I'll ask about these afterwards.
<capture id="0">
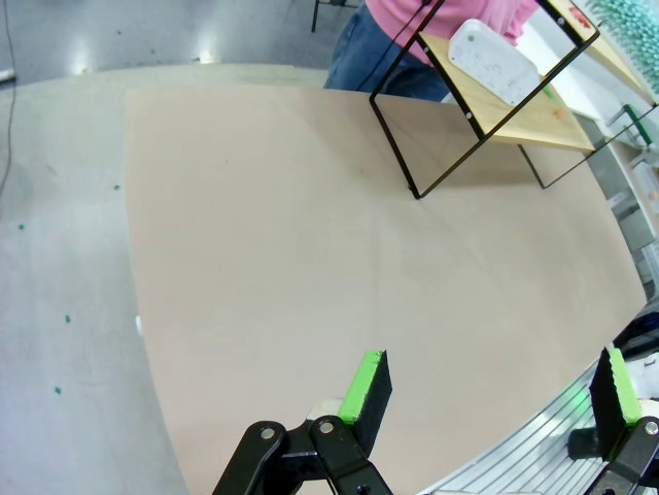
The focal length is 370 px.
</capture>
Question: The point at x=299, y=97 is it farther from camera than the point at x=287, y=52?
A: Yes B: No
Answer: B

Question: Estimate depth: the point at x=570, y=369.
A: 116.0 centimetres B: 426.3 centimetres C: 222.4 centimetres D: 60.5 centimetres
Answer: D

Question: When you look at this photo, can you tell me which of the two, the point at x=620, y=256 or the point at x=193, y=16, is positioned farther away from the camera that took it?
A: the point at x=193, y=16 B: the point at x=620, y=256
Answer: A

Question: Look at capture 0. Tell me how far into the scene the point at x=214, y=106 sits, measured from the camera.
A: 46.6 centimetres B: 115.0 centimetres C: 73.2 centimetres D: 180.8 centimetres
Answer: A

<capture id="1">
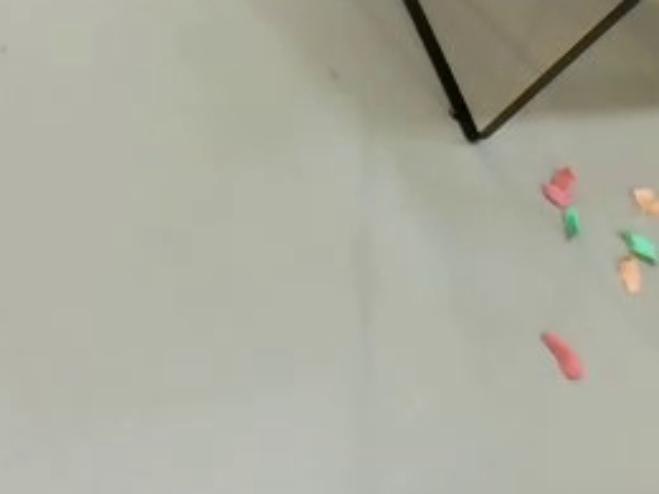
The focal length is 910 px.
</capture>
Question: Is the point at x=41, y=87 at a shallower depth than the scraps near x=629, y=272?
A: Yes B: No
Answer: A

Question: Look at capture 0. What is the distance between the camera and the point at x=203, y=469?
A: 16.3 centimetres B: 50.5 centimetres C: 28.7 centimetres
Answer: C

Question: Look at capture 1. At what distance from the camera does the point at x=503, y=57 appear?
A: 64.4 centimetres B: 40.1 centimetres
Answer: A

